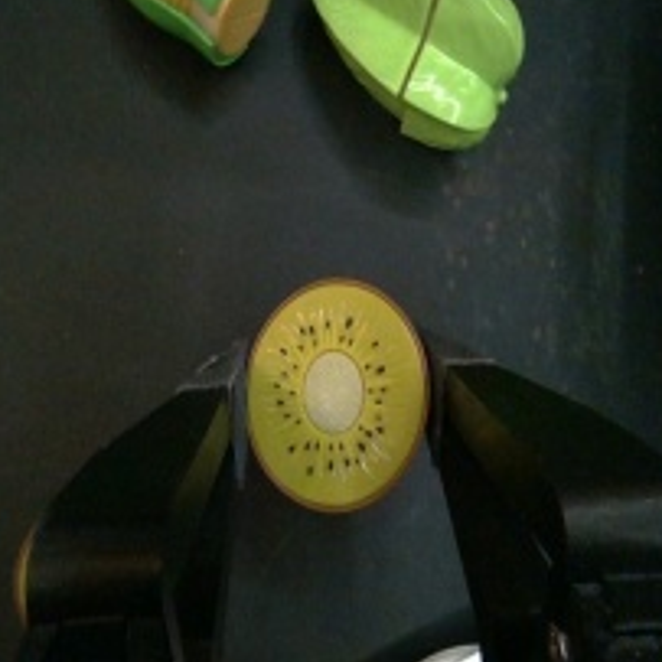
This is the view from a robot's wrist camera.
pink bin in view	no
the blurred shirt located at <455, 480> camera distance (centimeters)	not in view
the point at <177, 363> depth value (centimeters)	16.4
worktop position in the image	<53, 242>
